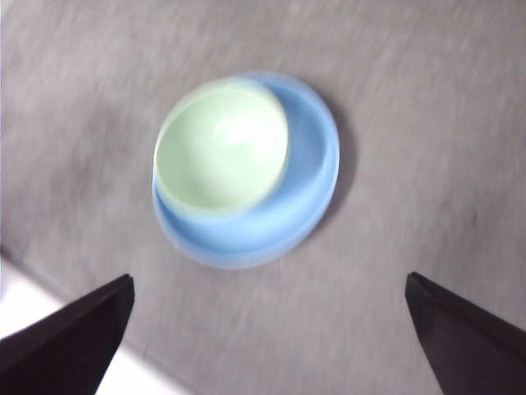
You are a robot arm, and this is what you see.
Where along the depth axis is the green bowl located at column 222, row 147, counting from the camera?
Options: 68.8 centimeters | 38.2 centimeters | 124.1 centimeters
38.2 centimeters
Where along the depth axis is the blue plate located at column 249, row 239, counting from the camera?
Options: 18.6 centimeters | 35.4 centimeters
35.4 centimeters
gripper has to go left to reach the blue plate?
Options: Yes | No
Yes
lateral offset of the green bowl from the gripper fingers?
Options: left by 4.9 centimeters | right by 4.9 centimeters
left by 4.9 centimeters
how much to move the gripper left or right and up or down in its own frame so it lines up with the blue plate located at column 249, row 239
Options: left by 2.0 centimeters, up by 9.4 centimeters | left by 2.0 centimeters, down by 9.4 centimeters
left by 2.0 centimeters, down by 9.4 centimeters
